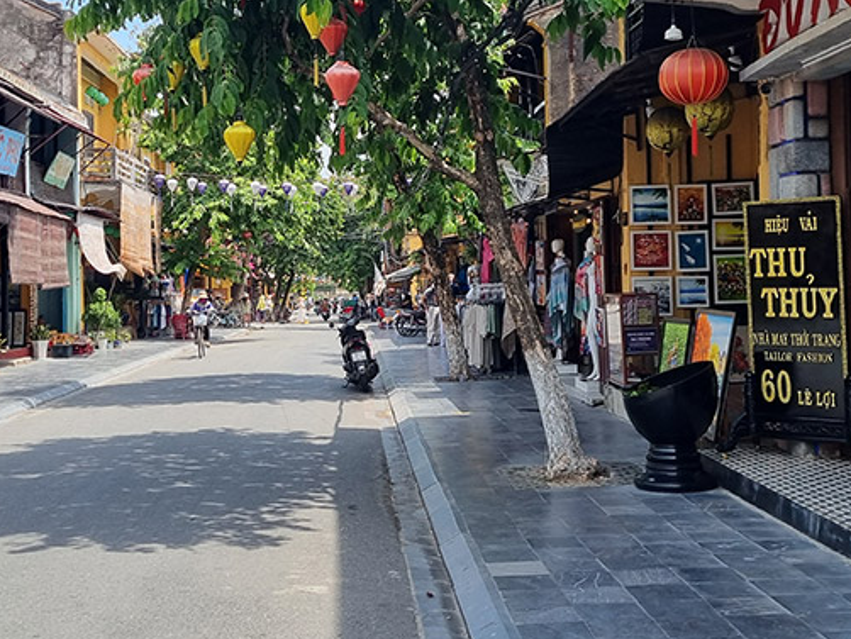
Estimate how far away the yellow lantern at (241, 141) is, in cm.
847.7
